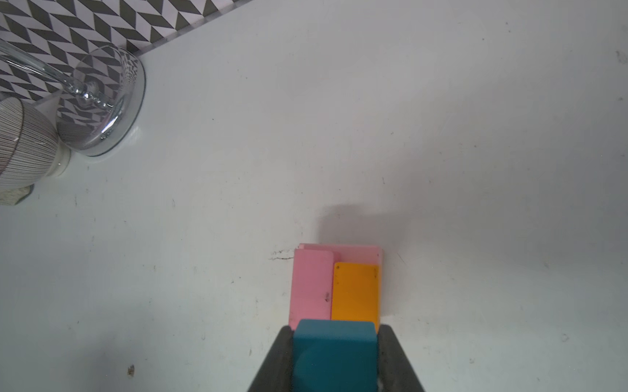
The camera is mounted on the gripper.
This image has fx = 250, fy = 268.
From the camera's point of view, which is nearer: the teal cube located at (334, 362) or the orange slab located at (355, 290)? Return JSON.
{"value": "teal cube"}
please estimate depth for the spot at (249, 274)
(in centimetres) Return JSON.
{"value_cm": 21.6}
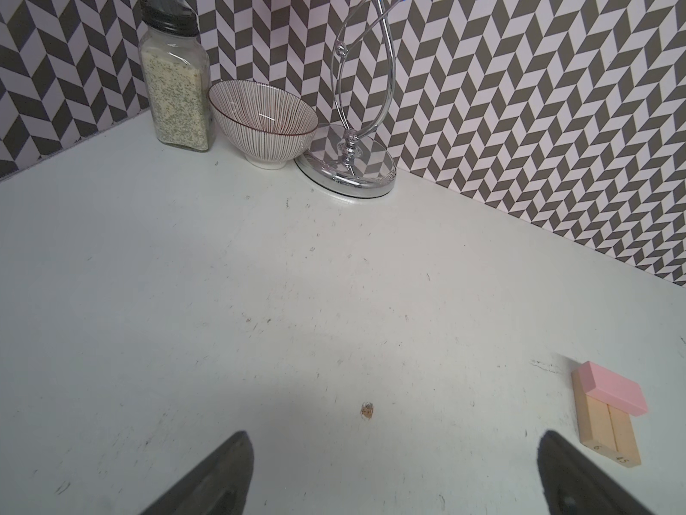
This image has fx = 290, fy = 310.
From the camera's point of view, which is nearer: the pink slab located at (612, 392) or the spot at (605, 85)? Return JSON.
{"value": "pink slab located at (612, 392)"}
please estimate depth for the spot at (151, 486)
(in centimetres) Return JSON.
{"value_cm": 16.5}
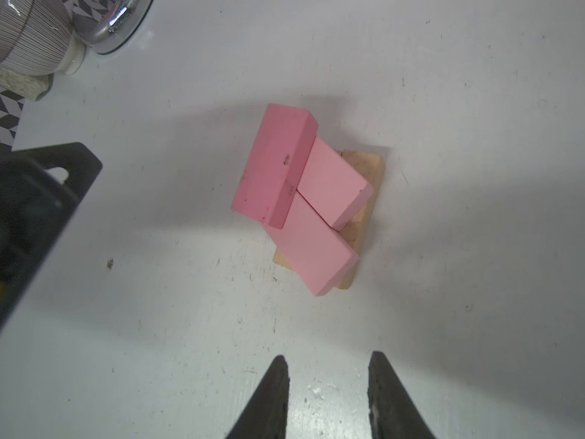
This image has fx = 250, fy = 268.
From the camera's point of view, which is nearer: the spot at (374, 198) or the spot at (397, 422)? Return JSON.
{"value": "spot at (397, 422)"}
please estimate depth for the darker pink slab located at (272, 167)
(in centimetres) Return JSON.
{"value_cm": 13.7}
